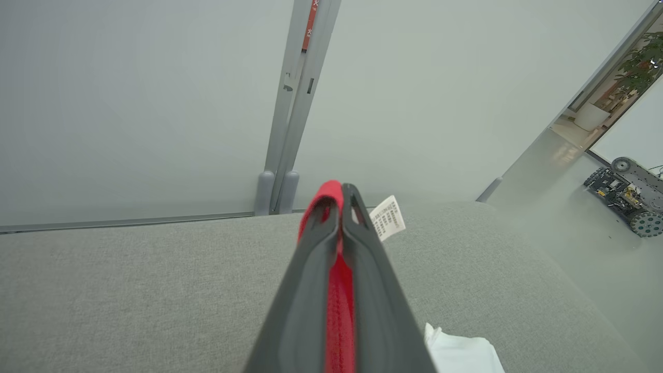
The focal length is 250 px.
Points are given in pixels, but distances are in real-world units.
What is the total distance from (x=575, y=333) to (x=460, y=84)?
1.919 feet

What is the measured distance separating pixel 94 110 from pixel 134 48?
0.458 feet

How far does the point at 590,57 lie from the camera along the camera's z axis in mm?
764

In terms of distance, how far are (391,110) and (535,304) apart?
0.497m

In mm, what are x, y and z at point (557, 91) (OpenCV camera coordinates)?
(769, -293, 826)

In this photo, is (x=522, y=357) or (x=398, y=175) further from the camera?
(x=398, y=175)

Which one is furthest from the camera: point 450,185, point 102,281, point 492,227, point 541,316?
point 450,185

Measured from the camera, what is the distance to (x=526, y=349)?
34.5cm

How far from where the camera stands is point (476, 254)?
0.469 m

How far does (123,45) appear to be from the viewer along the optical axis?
38.0 centimetres

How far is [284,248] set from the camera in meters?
0.354

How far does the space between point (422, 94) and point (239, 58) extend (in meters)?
0.450

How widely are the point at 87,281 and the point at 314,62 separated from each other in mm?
481

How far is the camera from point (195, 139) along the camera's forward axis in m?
0.526

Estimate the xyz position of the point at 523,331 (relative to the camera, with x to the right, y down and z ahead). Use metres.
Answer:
(0.291, 0.233, 0.368)

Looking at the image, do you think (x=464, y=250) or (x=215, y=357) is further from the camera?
(x=464, y=250)

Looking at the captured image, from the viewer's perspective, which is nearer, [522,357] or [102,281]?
[102,281]

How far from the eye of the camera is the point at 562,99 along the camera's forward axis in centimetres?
86.5

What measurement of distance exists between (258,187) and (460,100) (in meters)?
0.610

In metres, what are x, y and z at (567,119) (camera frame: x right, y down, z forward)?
(3.361, -0.836, 3.451)

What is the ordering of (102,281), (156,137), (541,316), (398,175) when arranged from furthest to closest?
(398,175)
(156,137)
(541,316)
(102,281)

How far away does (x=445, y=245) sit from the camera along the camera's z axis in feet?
1.512

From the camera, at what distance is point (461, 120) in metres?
0.766
